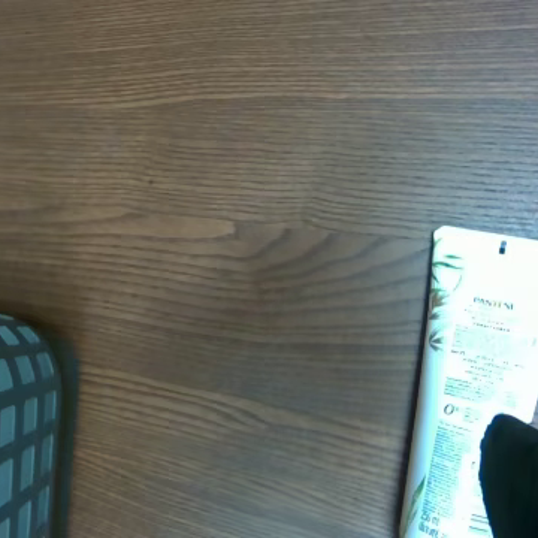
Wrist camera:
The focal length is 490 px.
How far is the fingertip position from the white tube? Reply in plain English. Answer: Measured from the fingertips, the white tube is 250 mm away.
